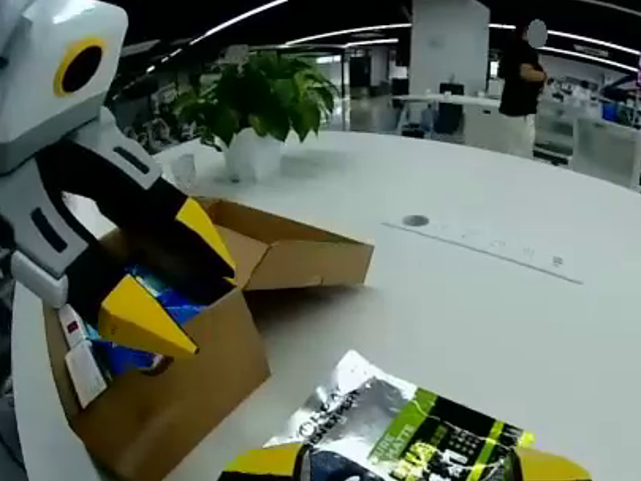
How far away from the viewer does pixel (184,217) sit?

around 17.2 centimeters

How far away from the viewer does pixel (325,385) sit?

around 24.4 centimeters

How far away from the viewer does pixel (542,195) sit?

around 55.8 centimeters

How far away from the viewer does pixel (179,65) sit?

around 529.3 centimeters

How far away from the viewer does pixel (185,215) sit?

around 17.3 centimeters

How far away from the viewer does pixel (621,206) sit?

around 50.4 centimeters

